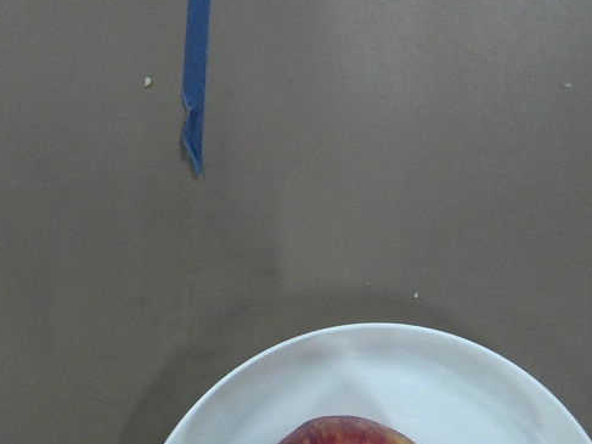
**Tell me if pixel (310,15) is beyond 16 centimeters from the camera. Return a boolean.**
True

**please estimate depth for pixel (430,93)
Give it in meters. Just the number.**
0.246

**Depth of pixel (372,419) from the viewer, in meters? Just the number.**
0.221

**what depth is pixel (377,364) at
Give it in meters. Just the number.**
0.222

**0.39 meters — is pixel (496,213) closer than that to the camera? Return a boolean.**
True

